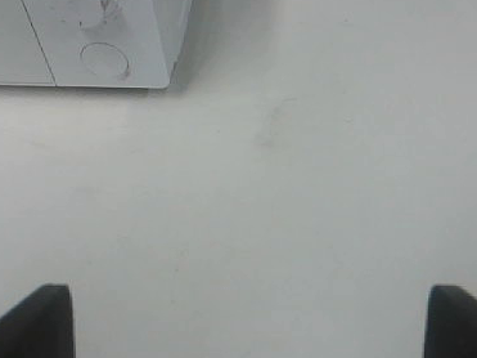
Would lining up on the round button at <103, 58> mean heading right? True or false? False
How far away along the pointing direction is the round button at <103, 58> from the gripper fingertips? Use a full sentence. The gripper's remaining advance to be level with the round button at <103, 58> is 38.7 cm.
